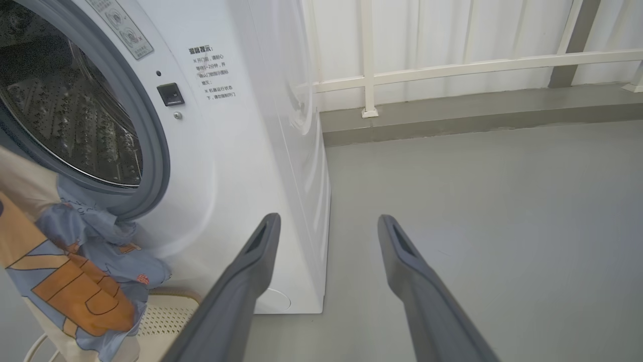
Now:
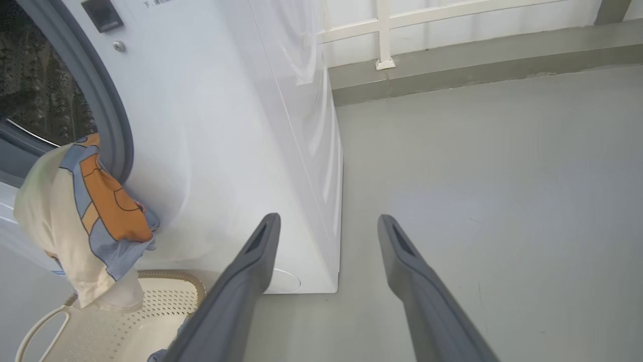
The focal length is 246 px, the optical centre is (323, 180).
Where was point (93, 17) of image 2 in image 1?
[163, 97]
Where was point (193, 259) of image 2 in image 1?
[198, 277]
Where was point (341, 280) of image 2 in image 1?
[326, 303]
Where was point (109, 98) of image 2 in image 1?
[160, 146]
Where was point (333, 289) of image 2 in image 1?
[319, 310]
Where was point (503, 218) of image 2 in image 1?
[465, 250]
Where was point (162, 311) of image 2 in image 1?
[157, 329]
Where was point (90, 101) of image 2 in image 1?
[145, 147]
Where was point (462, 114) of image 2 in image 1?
[435, 159]
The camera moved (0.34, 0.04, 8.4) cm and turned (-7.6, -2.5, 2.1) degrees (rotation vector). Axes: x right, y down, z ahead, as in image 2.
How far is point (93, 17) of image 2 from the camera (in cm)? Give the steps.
In image 1: (163, 97)
Lens distortion: too large to triangulate
Estimated depth ≈ 16.3 cm
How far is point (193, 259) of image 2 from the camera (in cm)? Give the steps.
In image 1: (198, 277)
Lens distortion: small
Without the rotation = (198, 277) rotated by (7.6, 2.5, -2.1) degrees = (219, 243)
Disparity in x = 219 - 193 = 26 px
Pixels from centre = 219 - 323 = -104 px
Depth = (focal length * move right - pixels from centre * move ahead) / disparity = (246 * 0.34 - (-104) * 8.4) / 26 = (83.64 - (-873.6)) / 26 = 957.24 / 26 = 36.8 cm
